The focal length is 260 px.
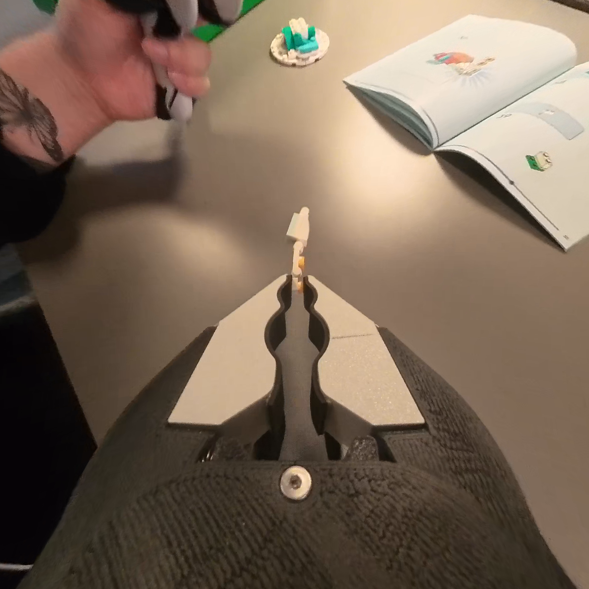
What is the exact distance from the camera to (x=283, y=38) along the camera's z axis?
11.58 inches

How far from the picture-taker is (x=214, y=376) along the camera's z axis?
77 mm

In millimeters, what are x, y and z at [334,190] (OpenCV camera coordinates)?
(33, -85, 216)

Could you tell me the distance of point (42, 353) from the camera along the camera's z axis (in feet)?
0.817

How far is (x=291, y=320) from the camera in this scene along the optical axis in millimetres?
176

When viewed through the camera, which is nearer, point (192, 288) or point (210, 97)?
point (192, 288)

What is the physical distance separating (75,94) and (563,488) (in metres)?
0.396

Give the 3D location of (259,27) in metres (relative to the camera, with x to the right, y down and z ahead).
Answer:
(-0.043, -0.320, 0.325)

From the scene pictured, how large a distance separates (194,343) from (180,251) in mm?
139

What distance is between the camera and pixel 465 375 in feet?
0.499

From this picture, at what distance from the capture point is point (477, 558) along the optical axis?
0.130 feet

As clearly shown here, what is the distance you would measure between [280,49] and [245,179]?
0.177 m

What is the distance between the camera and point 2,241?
0.230 metres

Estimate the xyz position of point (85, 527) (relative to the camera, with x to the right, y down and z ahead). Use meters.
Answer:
(-0.038, 0.042, 0.047)

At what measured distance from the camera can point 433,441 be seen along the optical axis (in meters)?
0.059

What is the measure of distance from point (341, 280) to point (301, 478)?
14.4 cm

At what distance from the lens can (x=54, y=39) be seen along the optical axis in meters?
0.185

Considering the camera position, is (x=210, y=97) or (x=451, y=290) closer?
(x=451, y=290)

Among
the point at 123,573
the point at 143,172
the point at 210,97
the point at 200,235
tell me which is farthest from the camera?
the point at 210,97

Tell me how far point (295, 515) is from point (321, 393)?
3.0cm

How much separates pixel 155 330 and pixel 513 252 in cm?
25.3

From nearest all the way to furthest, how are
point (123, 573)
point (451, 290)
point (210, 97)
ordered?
point (123, 573) < point (451, 290) < point (210, 97)

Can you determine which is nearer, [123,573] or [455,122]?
[123,573]
